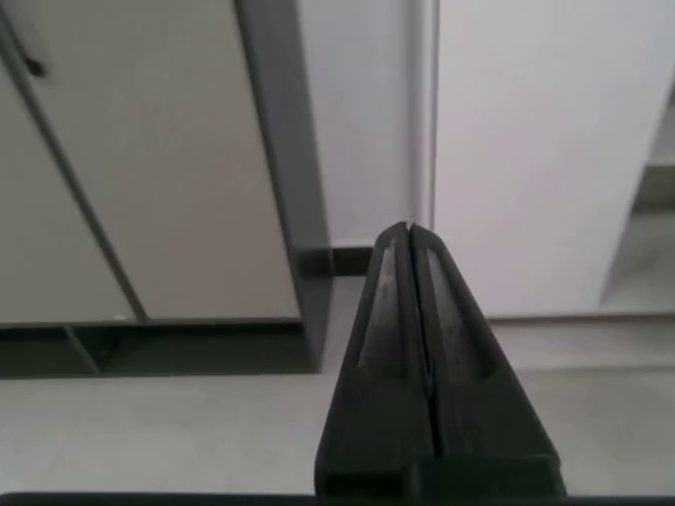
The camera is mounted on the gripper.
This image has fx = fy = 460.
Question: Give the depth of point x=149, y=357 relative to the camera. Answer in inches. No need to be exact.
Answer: 31 in, roughly.

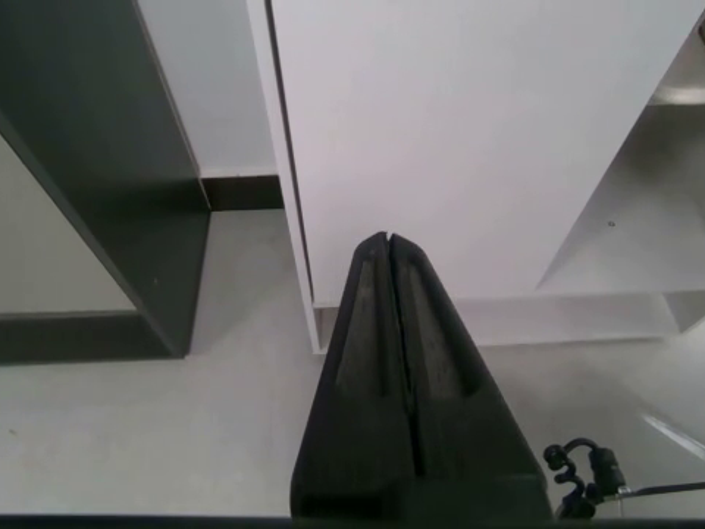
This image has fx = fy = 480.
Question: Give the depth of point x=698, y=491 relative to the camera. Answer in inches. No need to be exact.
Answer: 21 in, roughly.

